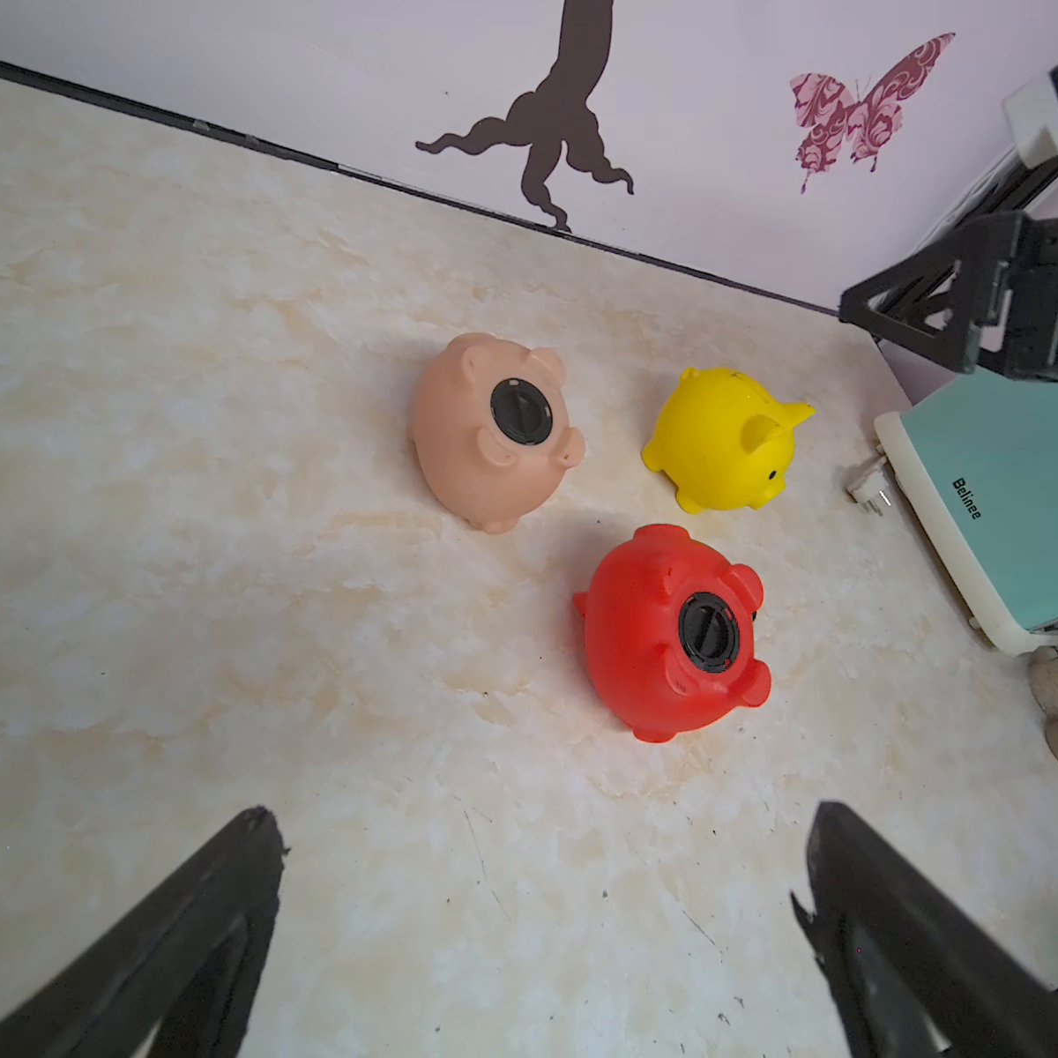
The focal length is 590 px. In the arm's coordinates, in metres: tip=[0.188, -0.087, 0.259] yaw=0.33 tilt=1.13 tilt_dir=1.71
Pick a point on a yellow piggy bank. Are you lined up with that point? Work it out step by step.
Yellow piggy bank: pixel (722, 446)
Where the gripper would land if lowered vertically: (345, 922)
Offset right in the image ≈ 0.228 m
Offset up in the image ≈ 0.293 m
Image right, in the arm's axes = (cos(yaw), sin(yaw)) = (cos(0.33), sin(0.33)) = (0.946, 0.324)
Image up, in the arm's axes = (-sin(yaw), cos(yaw)) = (-0.324, 0.946)
Move = offset right · image right + offset up · image up = 0.228 · (0.946, 0.324) + 0.293 · (-0.324, 0.946) = (0.121, 0.351) m
Goal = tip + move = (0.188, -0.087) + (0.121, 0.351) = (0.309, 0.264) m
Length of the move = √(0.121² + 0.351²) = 0.371 m
Lined up (within 0.02 m)? 0.371 ≥ 0.02, so no
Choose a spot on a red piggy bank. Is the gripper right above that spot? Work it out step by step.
Red piggy bank: pixel (669, 604)
Where the gripper would land if lowered vertically: (345, 922)
Offset right in the image ≈ 0.141 m
Offset up in the image ≈ 0.138 m
Image right, in the arm's axes = (cos(yaw), sin(yaw)) = (cos(0.33), sin(0.33)) = (0.946, 0.324)
Image up, in the arm's axes = (-sin(yaw), cos(yaw)) = (-0.324, 0.946)
Move = offset right · image right + offset up · image up = 0.141 · (0.946, 0.324) + 0.138 · (-0.324, 0.946) = (0.089, 0.176) m
Goal = tip + move = (0.188, -0.087) + (0.089, 0.176) = (0.277, 0.089) m
Length of the move = √(0.089² + 0.176²) = 0.197 m
Lined up (within 0.02 m)? 0.197 ≥ 0.02, so no
